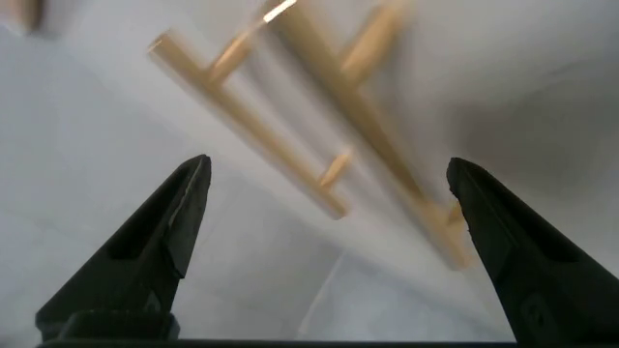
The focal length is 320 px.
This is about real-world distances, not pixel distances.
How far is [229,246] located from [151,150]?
0.779ft

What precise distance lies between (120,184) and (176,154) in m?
0.089

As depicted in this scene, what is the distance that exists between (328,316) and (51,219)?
634 mm

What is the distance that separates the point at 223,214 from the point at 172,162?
0.443ft

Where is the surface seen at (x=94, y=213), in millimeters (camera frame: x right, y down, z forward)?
(-308, 59, 450)

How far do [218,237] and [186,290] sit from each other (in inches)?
4.51

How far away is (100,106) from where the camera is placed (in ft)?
1.378

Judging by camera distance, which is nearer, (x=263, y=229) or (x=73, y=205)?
(x=73, y=205)

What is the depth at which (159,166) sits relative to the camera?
483 millimetres

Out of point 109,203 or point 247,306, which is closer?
point 109,203

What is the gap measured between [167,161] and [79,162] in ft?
0.367

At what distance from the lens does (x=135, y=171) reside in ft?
1.530

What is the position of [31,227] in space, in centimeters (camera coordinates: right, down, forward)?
(-36.5, 7.4, 41.2)

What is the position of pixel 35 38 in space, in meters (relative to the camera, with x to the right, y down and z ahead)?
(-0.321, -0.157, 0.369)

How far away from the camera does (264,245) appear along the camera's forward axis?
657 millimetres

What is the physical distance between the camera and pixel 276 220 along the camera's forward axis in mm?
661

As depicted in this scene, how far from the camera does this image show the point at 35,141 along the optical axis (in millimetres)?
390

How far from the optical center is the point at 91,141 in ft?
1.391

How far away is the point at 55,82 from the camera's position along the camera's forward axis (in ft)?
1.273

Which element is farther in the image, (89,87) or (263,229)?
(263,229)

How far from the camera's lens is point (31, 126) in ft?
1.262
